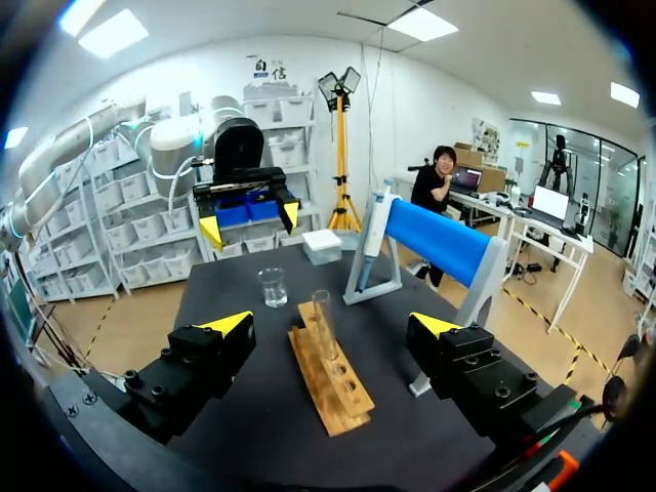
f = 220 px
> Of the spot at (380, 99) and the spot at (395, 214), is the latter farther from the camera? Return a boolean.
false
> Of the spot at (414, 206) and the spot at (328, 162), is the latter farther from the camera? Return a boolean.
true
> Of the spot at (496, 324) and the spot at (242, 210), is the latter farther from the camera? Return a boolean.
true
